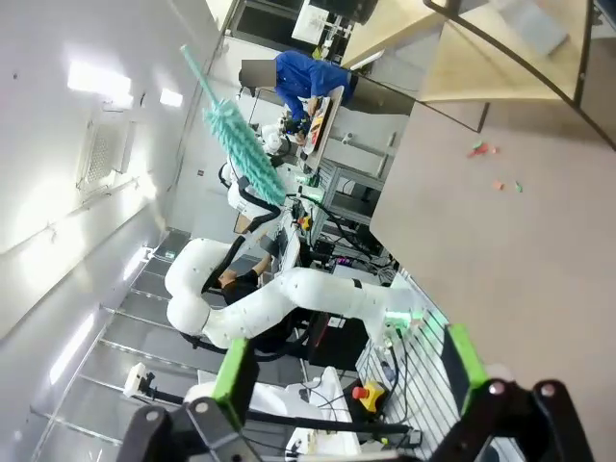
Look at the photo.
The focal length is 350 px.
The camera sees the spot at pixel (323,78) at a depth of 2.19 metres.
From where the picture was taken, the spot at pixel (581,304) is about 0.35 metres away.
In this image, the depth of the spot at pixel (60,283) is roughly 2.51 metres.
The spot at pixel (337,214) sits 2.37 metres from the camera.
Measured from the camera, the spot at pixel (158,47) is 3.01 metres away.
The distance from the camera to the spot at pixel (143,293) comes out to 4.65 metres.
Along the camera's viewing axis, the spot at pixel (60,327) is 2.63 metres out.
